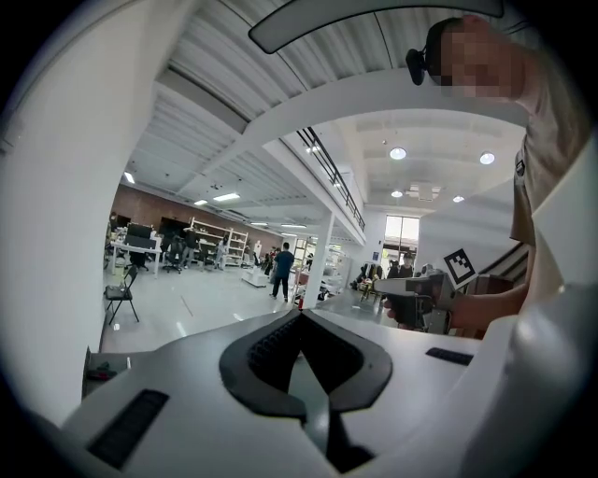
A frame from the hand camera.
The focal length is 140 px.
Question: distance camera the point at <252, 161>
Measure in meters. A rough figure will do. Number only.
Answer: 2.29

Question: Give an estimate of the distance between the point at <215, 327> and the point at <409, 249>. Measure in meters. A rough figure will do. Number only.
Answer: 8.45

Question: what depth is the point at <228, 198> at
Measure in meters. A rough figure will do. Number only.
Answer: 3.24

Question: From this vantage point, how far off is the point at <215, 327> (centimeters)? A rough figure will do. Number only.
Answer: 195

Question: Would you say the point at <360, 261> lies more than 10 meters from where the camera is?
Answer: No

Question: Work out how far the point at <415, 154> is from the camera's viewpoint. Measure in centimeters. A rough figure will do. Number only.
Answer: 400

